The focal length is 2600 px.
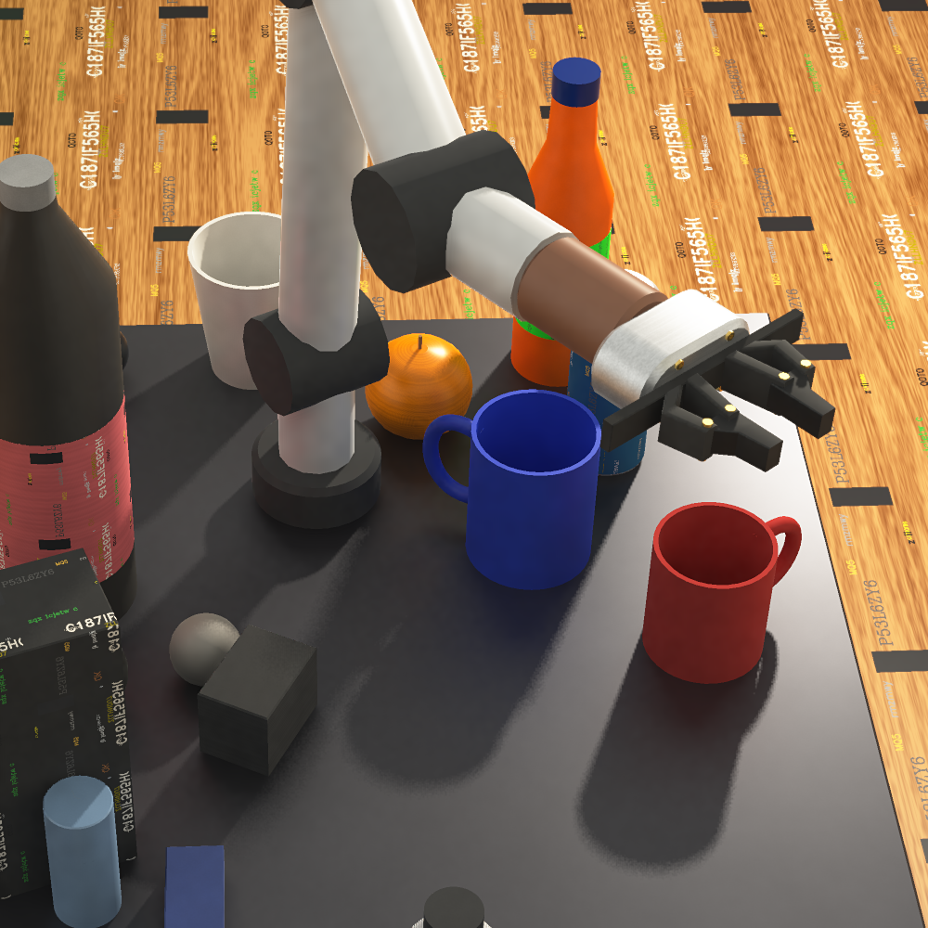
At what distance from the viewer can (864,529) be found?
2556 millimetres

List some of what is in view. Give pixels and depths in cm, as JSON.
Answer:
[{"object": "cylinder", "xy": [83, 851], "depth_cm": 134.8}, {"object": "ball", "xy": [200, 646], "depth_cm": 149.7}]

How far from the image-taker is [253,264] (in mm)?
1733

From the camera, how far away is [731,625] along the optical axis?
59.44 inches

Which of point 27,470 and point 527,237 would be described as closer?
point 527,237

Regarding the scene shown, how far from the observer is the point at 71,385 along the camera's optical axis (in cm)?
142.3

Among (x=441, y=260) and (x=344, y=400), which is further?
(x=344, y=400)

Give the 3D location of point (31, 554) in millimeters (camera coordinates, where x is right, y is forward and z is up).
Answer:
(-250, 1503, -52)

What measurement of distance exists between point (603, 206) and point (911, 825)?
0.84 metres

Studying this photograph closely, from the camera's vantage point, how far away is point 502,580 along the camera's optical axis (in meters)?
1.59

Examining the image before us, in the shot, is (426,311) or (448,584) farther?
(426,311)

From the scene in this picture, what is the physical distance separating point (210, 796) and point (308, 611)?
0.16 meters

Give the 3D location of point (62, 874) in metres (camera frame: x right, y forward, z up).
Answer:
(-0.211, 1.363, -0.215)

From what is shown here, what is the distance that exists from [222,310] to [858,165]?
1495mm

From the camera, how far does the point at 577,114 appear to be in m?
1.61

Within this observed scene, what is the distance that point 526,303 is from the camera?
3.942ft

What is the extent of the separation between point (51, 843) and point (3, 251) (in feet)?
1.03

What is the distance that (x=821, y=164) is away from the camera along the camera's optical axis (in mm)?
3013
